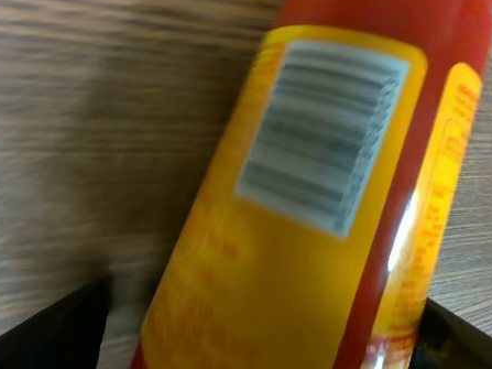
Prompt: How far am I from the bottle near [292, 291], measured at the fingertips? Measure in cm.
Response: 3

